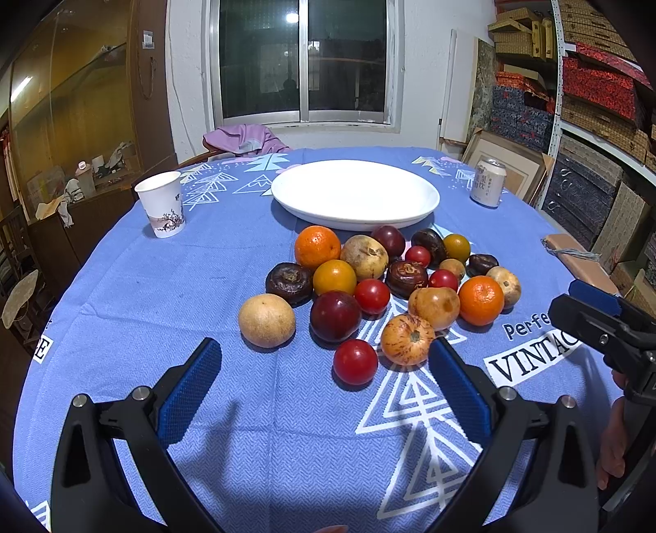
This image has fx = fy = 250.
For the spot at pixel 215,445 versus the spot at pixel 228,192, the deeper object is the spot at pixel 228,192.
The z-distance from the camera to the spot at pixel 512,231 is 339 millimetres.
Between the spot at pixel 374,120 and the spot at pixel 329,358, the object deeper in the scene is the spot at pixel 374,120.
The spot at pixel 255,299 lies at roughly 188 millimetres from the camera.
